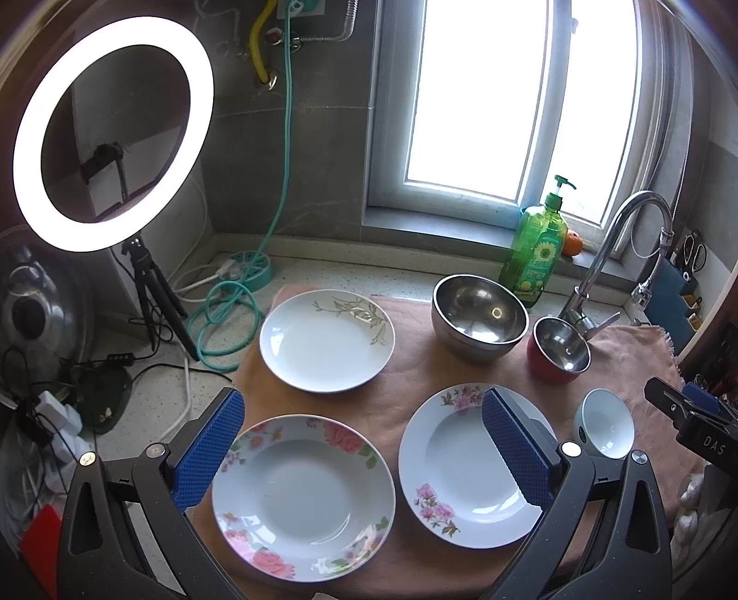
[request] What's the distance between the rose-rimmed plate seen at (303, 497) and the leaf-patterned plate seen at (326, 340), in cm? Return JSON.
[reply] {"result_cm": 22}
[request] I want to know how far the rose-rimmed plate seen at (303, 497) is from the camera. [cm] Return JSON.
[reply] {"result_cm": 24}
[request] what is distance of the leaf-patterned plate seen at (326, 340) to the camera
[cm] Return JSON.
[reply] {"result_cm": 39}
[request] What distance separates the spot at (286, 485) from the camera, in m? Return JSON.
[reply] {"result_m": 0.24}
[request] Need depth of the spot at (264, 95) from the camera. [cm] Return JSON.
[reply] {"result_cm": 39}
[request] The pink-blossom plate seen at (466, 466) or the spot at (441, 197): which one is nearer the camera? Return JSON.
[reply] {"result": "pink-blossom plate seen at (466, 466)"}
